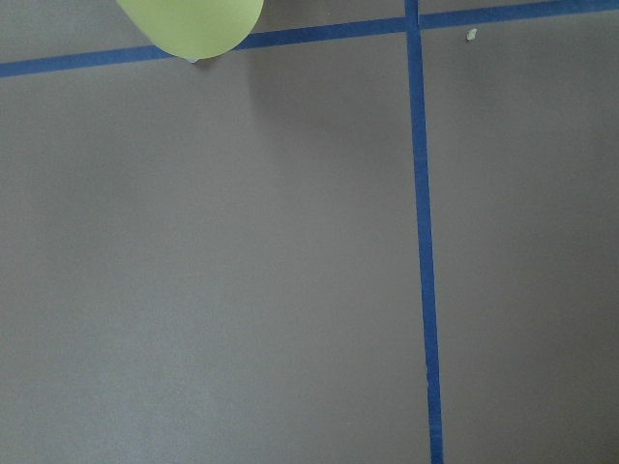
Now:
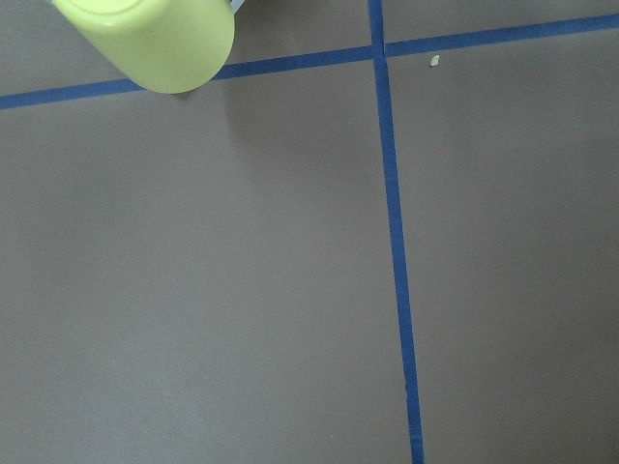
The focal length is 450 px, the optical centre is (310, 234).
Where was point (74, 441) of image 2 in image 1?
[85, 420]
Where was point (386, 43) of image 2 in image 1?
[420, 15]
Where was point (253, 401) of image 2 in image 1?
[269, 385]
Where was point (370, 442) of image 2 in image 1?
[388, 430]
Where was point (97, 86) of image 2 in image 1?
[114, 53]
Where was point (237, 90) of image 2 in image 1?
[261, 61]
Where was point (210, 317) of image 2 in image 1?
[227, 298]
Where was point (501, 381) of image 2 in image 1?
[525, 372]
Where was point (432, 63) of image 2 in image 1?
[469, 37]
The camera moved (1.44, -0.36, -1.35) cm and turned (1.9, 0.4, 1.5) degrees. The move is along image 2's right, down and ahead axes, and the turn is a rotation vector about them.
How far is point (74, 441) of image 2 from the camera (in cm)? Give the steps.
Match in image 1: (85, 420)
Lens distortion: small
With the camera's turn undone = (85, 420) rotated by (-1.9, -0.4, -1.5) degrees = (83, 444)
Shift in x = 83 - 74 = 9 px, too small to triangulate
Depth by eye ~ 37.3 cm
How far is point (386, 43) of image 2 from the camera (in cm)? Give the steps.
Match in image 1: (420, 15)
Lens distortion: small
With the camera's turn undone = (420, 15) rotated by (-1.9, -0.4, -1.5) degrees = (410, 31)
Shift in x = 410 - 386 = 24 px
Pixels from centre = 410 - 310 = 100 px
Depth = (focal length * move right - pixels from centre * move ahead) / shift = (450 * 1.44 - 100 * (-1.35)) / 24 = (648 - (-135)) / 24 = 783 / 24 = 32.6 cm
